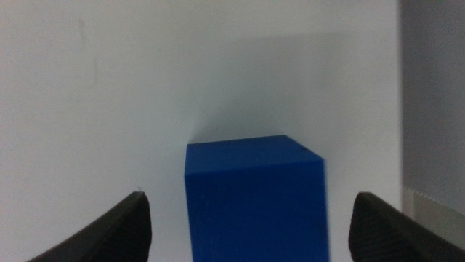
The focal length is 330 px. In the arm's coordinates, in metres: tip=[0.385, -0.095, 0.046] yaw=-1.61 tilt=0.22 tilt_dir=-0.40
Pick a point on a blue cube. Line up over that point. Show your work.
Blue cube: pixel (254, 198)
Going straight down, the gripper lands at: (251, 218)
Gap right in the picture ~ 0.001 m
Gap up in the picture ~ 0.008 m
Picture right, in the arm's axes = (cos(yaw), sin(yaw)) = (cos(-1.61), sin(-1.61)) = (-0.039, -0.999)
Picture up, in the arm's axes = (-sin(yaw), cos(yaw)) = (0.999, -0.039)
Move = gap right * picture right + gap up * picture up = 0.001 * (-0.039, -0.999) + 0.008 * (0.999, -0.039) = (0.008, -0.001) m
Target = tip + move = (0.385, -0.095) + (0.008, -0.001) = (0.393, -0.096) m
Length of the move = sqrt(0.008**2 + (-0.001)**2) = 0.008 m
Lined up before moving (within 0.02 m)? 0.008 < 0.02, so yes
